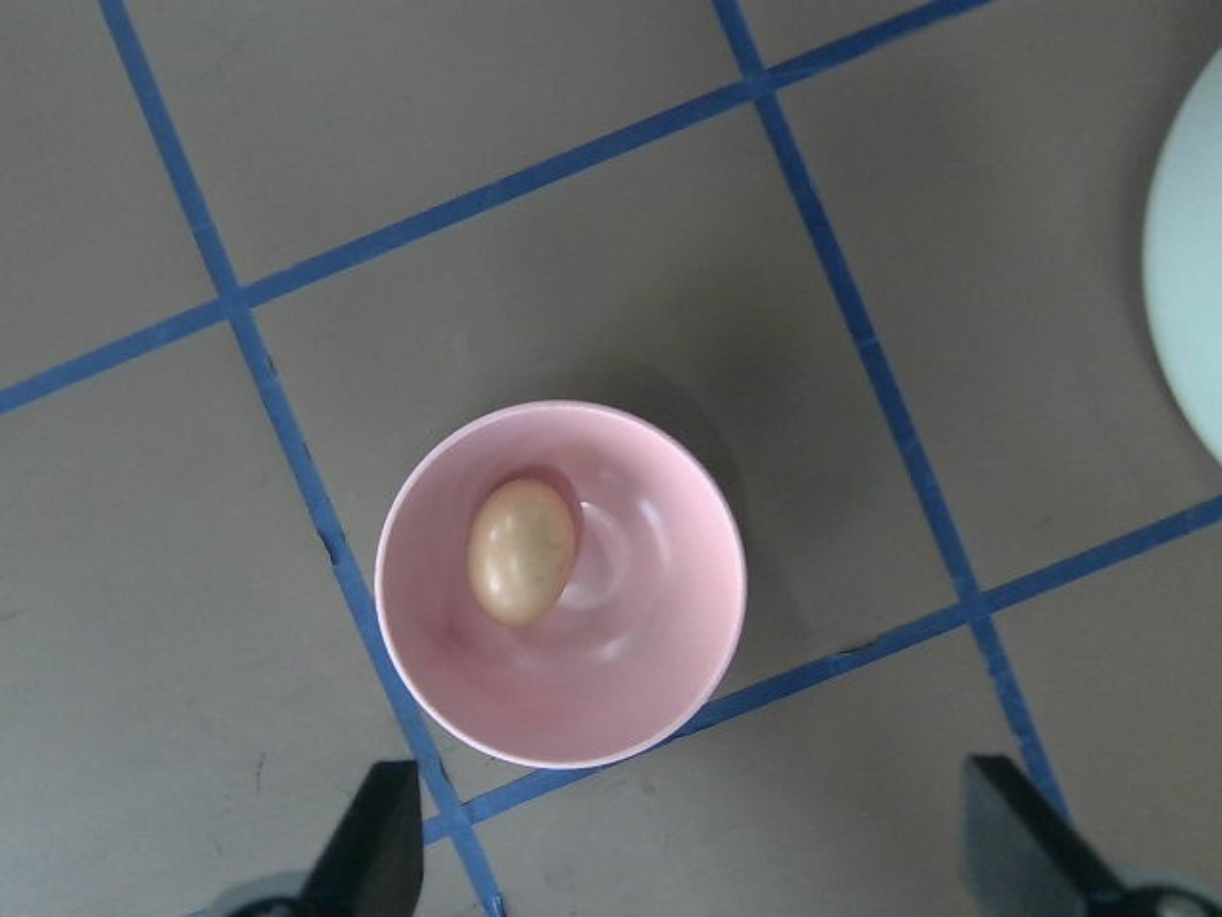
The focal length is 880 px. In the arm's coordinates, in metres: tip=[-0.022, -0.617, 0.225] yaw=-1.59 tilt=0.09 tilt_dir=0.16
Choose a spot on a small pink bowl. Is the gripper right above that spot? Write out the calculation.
Small pink bowl: pixel (650, 660)
Going straight down, the gripper lands at: (656, 595)
Offset right in the image ≈ -0.003 m
Offset up in the image ≈ -0.025 m
Image right, in the arm's axes = (cos(yaw), sin(yaw)) = (cos(-1.59), sin(-1.59)) = (-0.019, -1.000)
Image up, in the arm's axes = (-sin(yaw), cos(yaw)) = (1.000, -0.019)
Move = offset right * image right + offset up * image up = -0.003 * (-0.019, -1.000) + (-0.025) * (1.000, -0.019) = (-0.025, 0.003) m
Target = tip + move = (-0.022, -0.617) + (-0.025, 0.003) = (-0.047, -0.614) m
Length of the move = sqrt((-0.025)^2 + 0.003^2) = 0.025 m
Lined up (within 0.02 m)? 0.025 >= 0.02, so no
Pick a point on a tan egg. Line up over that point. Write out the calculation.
Tan egg: pixel (524, 549)
Going straight down, the gripper lands at: (656, 595)
Offset right in the image ≈ -0.052 m
Offset up in the image ≈ 0.021 m
Image right, in the arm's axes = (cos(yaw), sin(yaw)) = (cos(-1.59), sin(-1.59)) = (-0.019, -1.000)
Image up, in the arm's axes = (-sin(yaw), cos(yaw)) = (1.000, -0.019)
Move = offset right * image right + offset up * image up = -0.052 * (-0.019, -1.000) + 0.021 * (1.000, -0.019) = (0.022, 0.052) m
Target = tip + move = (-0.022, -0.617) + (0.022, 0.052) = (0.000, -0.565) m
Length of the move = sqrt(0.022^2 + 0.052^2) = 0.056 m
Lined up before the move (within 0.02 m)? 0.056 >= 0.02, so no
